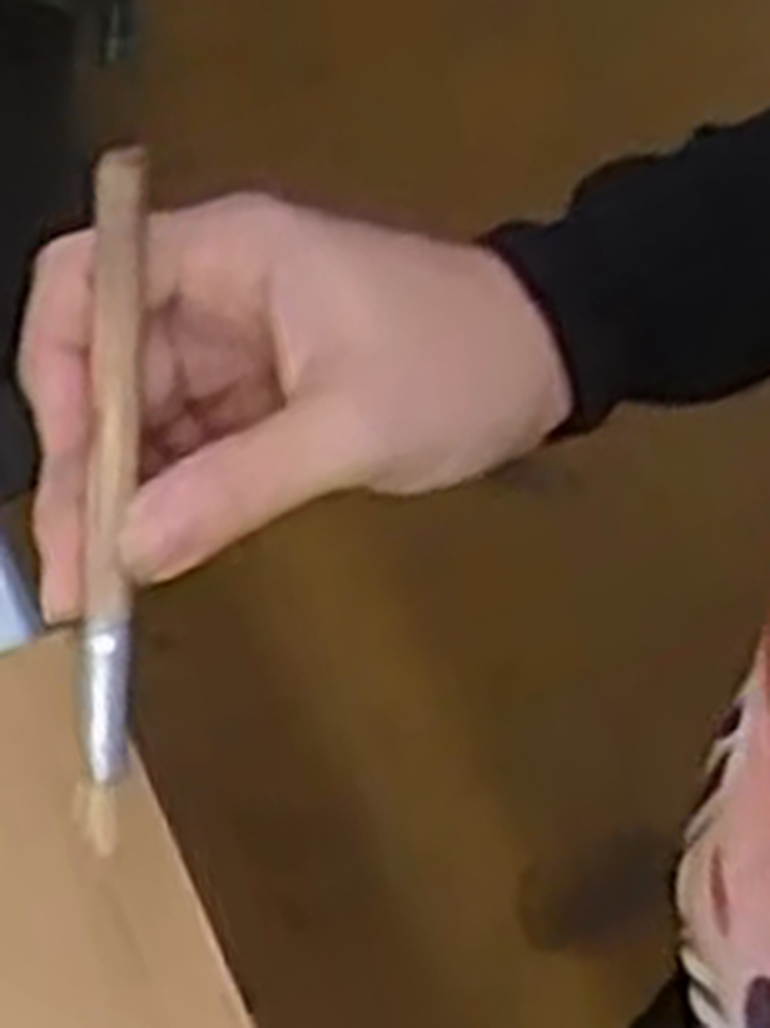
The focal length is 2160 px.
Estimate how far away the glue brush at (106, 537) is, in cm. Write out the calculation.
Opposite edges: (124, 147), (101, 856)
Physical size parallel to the image plane ≈ 14.9 cm
Size in the image = sqrt((124 - 101)^2 + (856 - 147)^2) = 709 px
Depth = focal length * physical size / size in the image = 2160 * 14.9 / 709 = 45.4 cm
